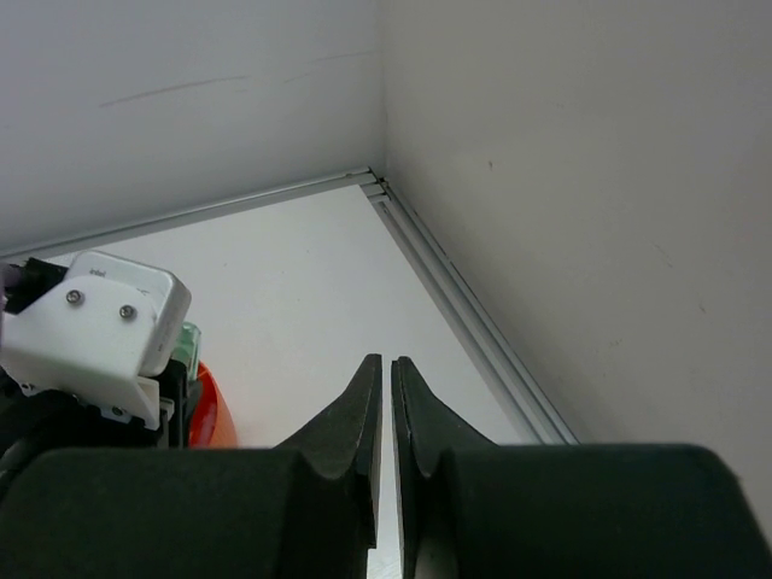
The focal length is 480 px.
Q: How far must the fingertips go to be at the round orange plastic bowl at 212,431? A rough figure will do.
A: ~26 centimetres
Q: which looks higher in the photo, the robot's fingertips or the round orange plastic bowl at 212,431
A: the robot's fingertips
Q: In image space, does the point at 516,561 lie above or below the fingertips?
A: below
